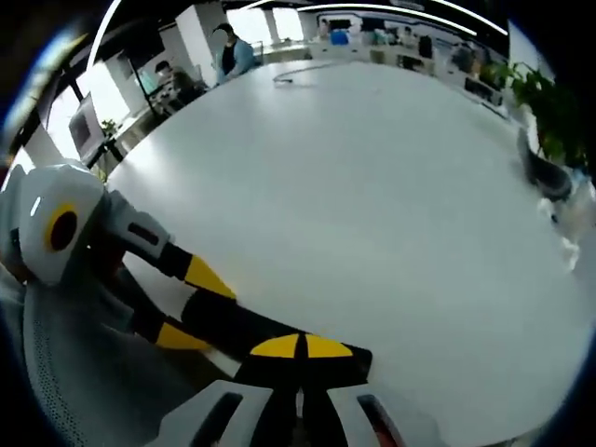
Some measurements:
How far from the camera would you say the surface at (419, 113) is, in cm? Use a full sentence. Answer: The camera sees the surface at (419, 113) at a depth of 28.4 cm.
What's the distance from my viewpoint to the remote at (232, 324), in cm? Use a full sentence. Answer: The estimated depth of the remote at (232, 324) from the camera is 13.4 cm.
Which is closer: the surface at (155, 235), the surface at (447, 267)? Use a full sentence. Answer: Measured from the camera, the closer of the surface at (155, 235) and the surface at (447, 267) is the surface at (155, 235).
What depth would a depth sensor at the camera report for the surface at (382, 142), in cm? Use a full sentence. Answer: Looking through the camera, the surface at (382, 142) is about 23.5 cm away.
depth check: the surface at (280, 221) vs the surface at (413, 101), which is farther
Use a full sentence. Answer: In this photo, of the surface at (280, 221) and the surface at (413, 101), the more distant one is the surface at (413, 101).
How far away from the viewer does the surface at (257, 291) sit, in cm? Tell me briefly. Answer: The surface at (257, 291) is at a depth of 15.7 cm.
